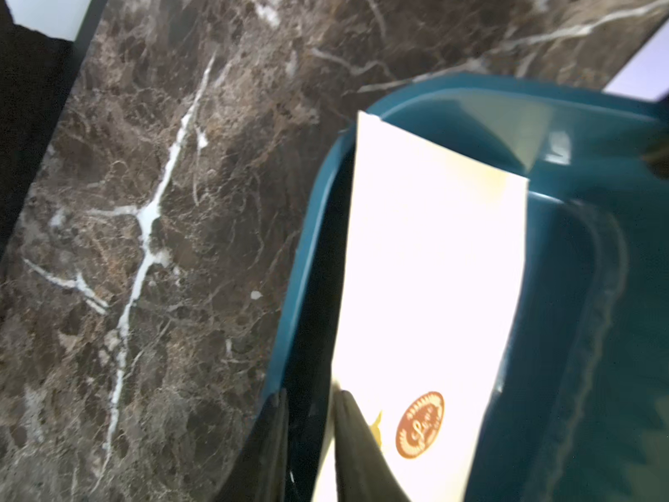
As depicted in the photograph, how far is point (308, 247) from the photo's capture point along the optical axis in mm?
94

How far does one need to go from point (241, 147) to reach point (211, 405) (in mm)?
158

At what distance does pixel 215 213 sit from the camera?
169 mm

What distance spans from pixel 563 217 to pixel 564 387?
0.265 ft

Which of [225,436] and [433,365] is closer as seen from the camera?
[433,365]

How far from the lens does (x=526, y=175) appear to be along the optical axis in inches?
5.43

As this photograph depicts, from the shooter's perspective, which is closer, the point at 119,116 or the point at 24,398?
the point at 119,116

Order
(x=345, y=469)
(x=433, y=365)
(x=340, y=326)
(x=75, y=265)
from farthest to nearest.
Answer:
(x=75, y=265) → (x=433, y=365) → (x=340, y=326) → (x=345, y=469)

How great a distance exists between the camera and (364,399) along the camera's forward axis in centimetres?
10.4

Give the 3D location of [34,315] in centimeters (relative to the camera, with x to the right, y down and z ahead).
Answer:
(-21.7, 4.4, 18.2)

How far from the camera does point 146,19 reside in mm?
161

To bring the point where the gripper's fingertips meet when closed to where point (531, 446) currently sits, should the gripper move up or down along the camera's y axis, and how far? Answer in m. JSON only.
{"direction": "down", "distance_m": 0.047}

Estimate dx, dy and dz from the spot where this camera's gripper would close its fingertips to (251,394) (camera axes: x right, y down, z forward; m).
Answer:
(-0.044, 0.039, 0.083)

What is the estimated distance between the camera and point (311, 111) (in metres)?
0.161

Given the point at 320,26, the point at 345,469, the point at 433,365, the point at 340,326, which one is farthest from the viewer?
the point at 320,26

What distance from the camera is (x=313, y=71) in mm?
159

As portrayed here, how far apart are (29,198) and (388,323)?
25.0cm

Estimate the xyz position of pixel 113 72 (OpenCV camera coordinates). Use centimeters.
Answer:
(-14.2, -10.8, 16.4)

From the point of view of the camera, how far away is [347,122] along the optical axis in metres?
0.161

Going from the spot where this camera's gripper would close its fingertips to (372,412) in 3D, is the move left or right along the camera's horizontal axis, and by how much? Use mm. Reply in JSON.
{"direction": "right", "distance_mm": 24}

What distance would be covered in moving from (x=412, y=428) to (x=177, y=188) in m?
0.176

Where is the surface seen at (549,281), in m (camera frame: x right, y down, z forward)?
(0.109, 0.014, 0.157)

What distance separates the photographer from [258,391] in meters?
0.179

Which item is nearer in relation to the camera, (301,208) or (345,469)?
(345,469)

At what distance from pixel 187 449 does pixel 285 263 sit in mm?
139

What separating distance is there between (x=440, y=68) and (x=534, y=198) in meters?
0.080

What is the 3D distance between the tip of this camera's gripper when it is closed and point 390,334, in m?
0.040
